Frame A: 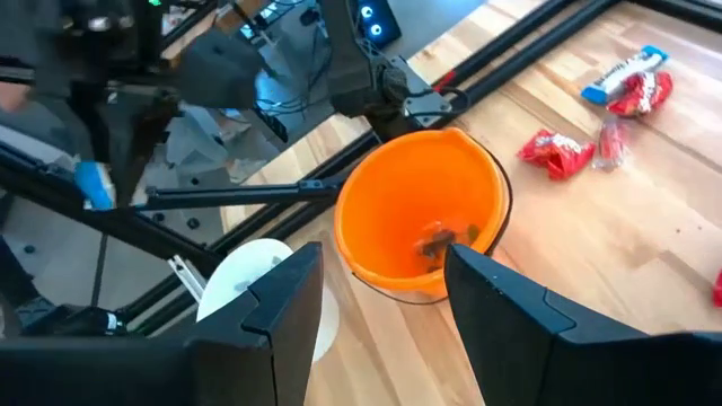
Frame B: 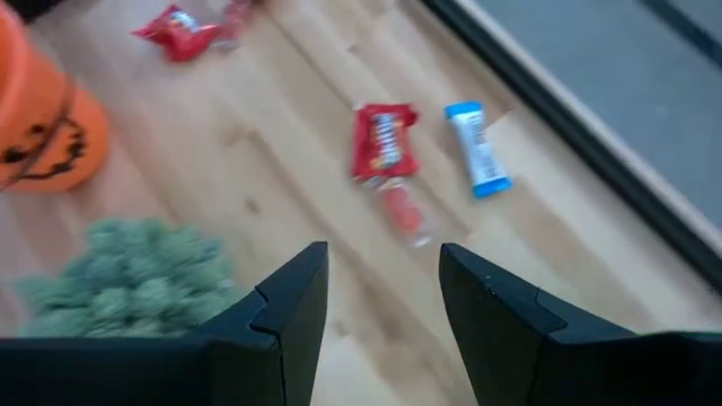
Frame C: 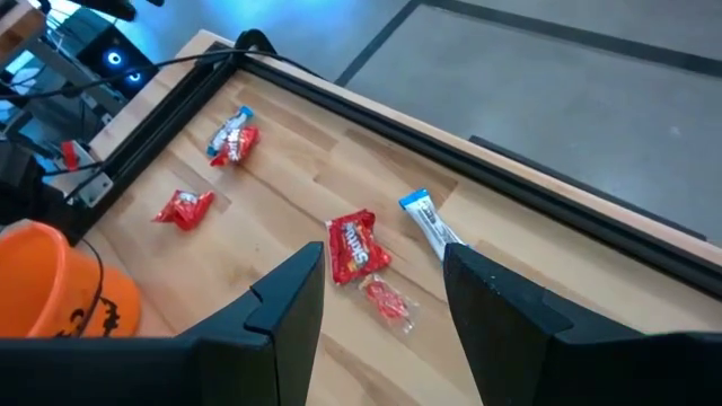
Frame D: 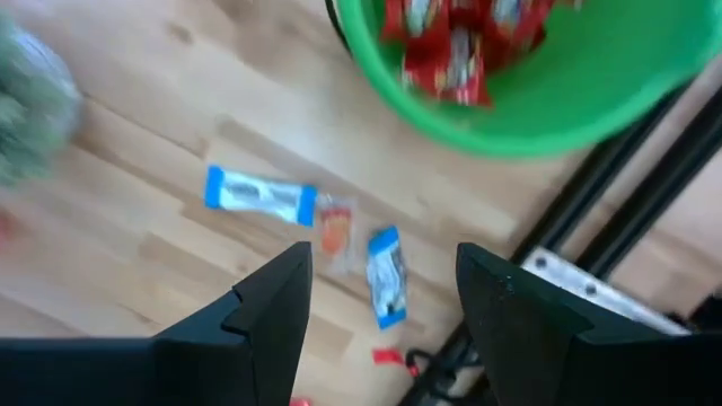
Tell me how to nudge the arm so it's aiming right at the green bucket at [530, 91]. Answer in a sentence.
To center the green bucket at [530, 91] on the tool axis, the gripper moves 9.3 centimetres to the right and 4.0 centimetres up.
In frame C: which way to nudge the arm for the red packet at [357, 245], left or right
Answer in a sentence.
The lateral correction needed for the red packet at [357, 245] is to the left.
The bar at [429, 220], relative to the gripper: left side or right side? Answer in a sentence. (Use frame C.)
With respect to the fingers, the bar at [429, 220] is located on the right.
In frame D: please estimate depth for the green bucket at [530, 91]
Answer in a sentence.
Measured from the camera, the green bucket at [530, 91] is 22.1 centimetres away.
